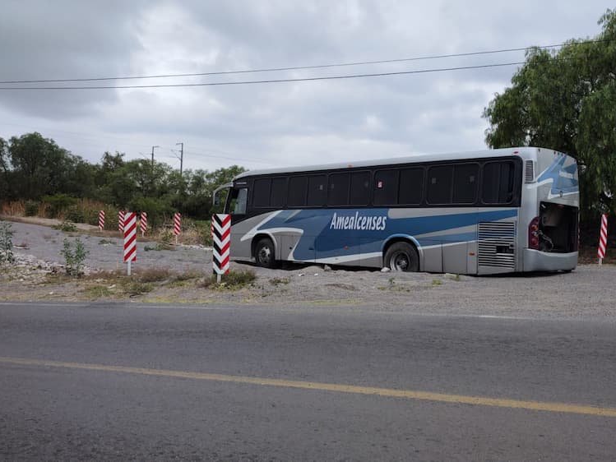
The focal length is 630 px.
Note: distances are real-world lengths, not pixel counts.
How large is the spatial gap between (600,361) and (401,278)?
8.70 m

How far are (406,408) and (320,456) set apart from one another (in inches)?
42.7

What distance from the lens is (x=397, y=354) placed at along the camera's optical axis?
6.32 m

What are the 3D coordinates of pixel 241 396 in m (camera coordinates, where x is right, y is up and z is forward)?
(-0.52, -1.31, 5.01)

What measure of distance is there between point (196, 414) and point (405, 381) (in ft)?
5.80

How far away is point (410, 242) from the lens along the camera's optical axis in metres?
16.5

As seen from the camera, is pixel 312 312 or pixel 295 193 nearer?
pixel 312 312

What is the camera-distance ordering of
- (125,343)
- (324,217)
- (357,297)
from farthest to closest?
1. (324,217)
2. (357,297)
3. (125,343)

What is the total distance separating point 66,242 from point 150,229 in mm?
24828

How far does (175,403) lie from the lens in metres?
4.90

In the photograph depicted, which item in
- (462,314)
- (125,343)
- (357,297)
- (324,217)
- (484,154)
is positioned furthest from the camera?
(324,217)

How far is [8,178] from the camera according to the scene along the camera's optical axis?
67260 mm

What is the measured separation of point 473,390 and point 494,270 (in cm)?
1049

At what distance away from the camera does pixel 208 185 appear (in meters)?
73.3

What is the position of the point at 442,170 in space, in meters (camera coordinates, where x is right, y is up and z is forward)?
(3.47, 1.56, 16.11)

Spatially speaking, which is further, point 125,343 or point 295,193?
point 295,193

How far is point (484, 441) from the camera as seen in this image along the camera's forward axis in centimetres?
385

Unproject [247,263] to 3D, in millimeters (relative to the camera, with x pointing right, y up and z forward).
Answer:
(-2081, -1133, 22077)

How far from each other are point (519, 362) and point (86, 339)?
16.5ft

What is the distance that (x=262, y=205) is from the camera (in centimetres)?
2071

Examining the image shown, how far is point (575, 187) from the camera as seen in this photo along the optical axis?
640 inches

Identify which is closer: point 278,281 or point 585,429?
point 585,429

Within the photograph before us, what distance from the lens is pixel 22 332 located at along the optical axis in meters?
8.32
